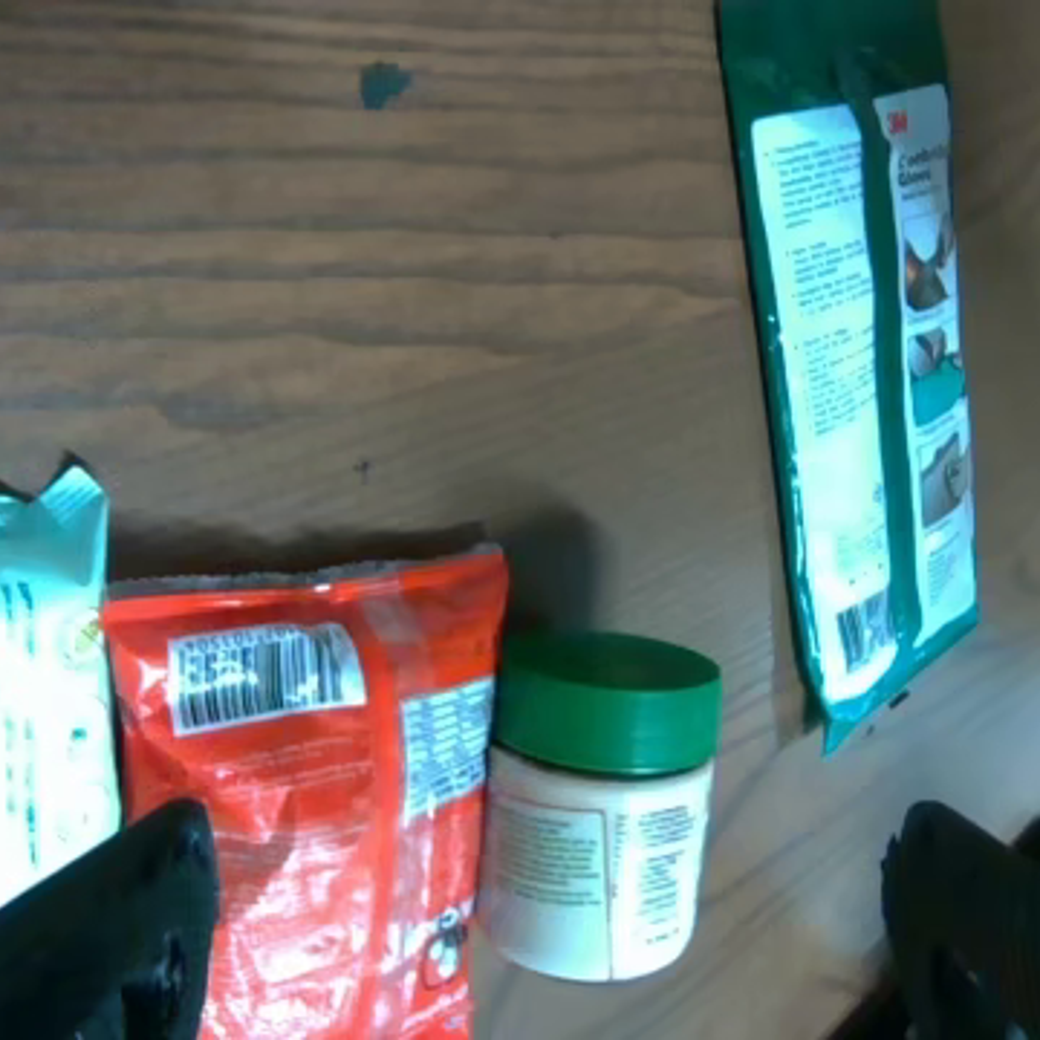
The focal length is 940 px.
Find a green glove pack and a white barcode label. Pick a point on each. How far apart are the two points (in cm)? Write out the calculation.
Green glove pack: pixel (836, 67), depth: about 34.2 cm
White barcode label: pixel (278, 668), depth: about 21.1 cm
Gap in the image plane: about 26.0 cm
Depth gap = 34.2 - 21.1 = 13.1 cm
Straight-line distance = sqrt(gap in the image plane^2 + depth gap^2) = sqrt(26.0^2 + 13.1^2) = 29.1 cm
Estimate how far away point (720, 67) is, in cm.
31.6
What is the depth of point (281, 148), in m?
0.222
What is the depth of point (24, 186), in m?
0.188
